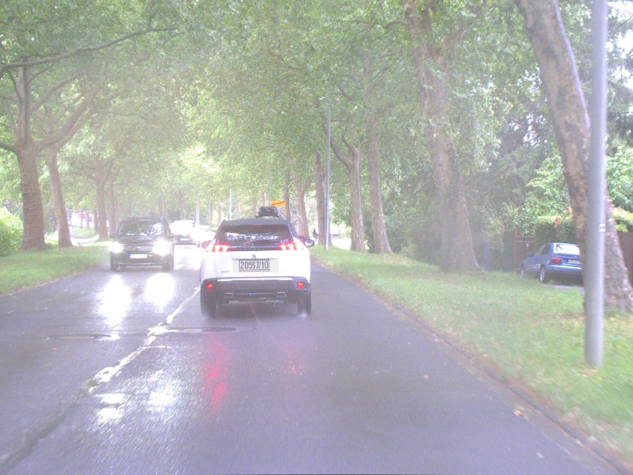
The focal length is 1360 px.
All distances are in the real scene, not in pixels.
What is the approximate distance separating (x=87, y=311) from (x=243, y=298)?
3310 mm

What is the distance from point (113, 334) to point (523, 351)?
6649mm

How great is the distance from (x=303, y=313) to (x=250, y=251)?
129 centimetres

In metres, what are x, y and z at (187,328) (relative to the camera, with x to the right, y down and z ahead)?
(-1.97, 1.38, 20.68)

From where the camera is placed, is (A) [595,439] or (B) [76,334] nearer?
(A) [595,439]

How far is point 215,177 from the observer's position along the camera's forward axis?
810 inches

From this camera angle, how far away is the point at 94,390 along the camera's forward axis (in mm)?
12277

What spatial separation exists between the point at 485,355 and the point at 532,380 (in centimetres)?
272

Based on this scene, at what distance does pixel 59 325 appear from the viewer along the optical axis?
2006cm

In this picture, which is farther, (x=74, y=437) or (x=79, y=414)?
(x=79, y=414)

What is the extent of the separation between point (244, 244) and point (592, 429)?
1161 centimetres

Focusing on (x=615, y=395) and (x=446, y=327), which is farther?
(x=446, y=327)

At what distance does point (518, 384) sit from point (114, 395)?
3608 millimetres

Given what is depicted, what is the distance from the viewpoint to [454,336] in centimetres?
1728

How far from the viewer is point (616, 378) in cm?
1187

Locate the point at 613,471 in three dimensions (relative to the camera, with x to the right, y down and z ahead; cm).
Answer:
(182, 143, 832)

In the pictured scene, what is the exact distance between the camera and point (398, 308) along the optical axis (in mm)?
23058

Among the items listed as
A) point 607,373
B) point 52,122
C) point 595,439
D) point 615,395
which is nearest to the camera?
point 595,439

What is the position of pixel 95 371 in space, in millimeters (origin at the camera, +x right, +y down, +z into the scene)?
(-2246, 1344, 13757)

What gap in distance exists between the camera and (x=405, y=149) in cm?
5873

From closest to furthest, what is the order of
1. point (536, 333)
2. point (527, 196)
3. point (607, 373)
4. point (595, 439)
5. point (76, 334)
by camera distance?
point (595, 439), point (607, 373), point (536, 333), point (76, 334), point (527, 196)

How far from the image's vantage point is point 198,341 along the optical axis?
16976 mm

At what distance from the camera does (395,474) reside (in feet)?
26.7
